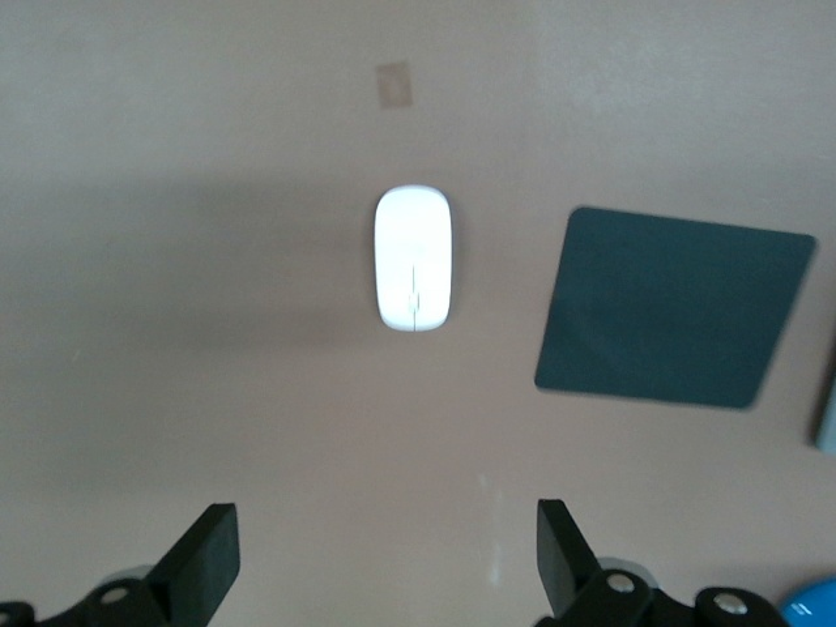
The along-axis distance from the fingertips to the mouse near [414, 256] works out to 23.8cm.
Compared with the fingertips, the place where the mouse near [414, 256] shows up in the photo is higher.
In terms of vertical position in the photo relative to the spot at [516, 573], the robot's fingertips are further up.
